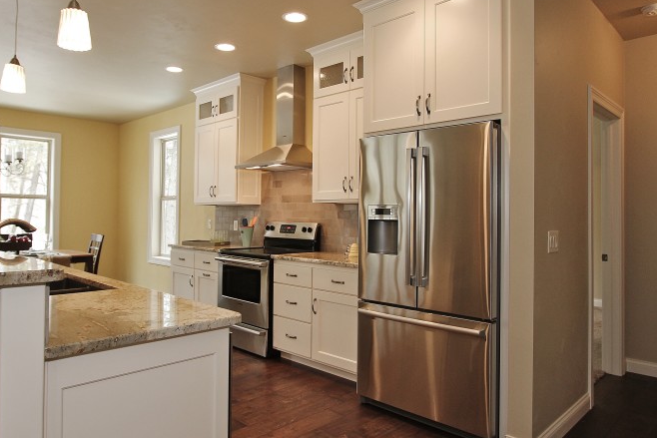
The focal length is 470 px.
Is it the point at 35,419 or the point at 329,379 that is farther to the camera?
the point at 329,379

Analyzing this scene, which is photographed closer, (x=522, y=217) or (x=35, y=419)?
(x=35, y=419)

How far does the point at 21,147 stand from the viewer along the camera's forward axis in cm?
641

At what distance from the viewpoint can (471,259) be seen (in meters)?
2.56

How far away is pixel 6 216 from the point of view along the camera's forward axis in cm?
634

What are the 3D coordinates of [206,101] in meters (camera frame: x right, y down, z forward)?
(-1.38, -1.33, 5.21)

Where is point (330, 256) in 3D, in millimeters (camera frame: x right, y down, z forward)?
(11, 299, 3794)

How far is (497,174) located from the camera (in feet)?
8.33

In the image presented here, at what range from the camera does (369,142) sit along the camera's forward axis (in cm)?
300

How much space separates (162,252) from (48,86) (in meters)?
2.60

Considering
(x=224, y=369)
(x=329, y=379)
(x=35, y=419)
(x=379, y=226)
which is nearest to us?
(x=35, y=419)

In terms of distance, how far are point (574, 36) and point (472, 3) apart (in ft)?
2.34

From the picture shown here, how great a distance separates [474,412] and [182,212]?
4567mm

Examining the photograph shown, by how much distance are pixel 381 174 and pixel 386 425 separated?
1480 millimetres

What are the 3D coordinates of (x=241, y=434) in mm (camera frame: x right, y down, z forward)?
(-487, 1184, 2623)

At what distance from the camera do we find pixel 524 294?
247 centimetres

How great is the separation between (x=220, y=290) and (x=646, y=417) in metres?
3.26

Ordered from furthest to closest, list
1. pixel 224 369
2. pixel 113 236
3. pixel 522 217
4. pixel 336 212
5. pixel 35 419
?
pixel 113 236 → pixel 336 212 → pixel 522 217 → pixel 224 369 → pixel 35 419

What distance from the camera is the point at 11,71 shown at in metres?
2.39

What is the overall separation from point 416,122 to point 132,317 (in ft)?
6.61

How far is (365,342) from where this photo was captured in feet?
9.90

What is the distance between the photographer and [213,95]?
16.8 feet
